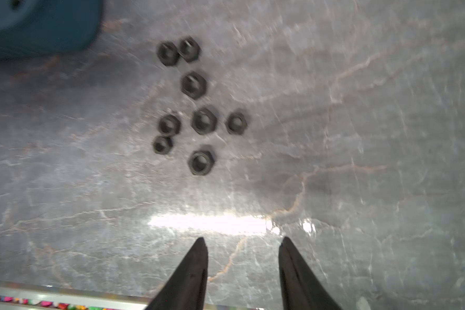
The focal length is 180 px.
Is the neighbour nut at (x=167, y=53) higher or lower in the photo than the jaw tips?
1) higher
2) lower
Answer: 1)
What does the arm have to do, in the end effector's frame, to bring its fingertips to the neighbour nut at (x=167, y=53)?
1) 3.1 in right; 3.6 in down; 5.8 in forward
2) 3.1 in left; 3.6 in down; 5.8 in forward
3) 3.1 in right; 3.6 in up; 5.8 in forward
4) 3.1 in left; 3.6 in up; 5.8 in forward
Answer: 4)
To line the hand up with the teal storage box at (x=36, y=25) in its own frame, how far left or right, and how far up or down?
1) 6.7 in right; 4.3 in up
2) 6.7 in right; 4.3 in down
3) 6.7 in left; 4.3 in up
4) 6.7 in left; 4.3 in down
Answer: 3)
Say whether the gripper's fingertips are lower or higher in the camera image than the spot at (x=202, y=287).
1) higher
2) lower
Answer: 1)
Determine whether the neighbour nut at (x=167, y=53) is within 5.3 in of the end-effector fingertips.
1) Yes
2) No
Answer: 2)
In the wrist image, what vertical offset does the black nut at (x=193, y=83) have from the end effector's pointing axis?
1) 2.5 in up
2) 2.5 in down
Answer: 1)
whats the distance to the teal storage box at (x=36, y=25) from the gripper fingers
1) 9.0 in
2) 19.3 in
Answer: 1)
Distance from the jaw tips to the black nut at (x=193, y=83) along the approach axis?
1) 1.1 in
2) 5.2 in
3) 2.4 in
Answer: 2)
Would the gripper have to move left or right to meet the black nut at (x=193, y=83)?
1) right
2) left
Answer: 2)
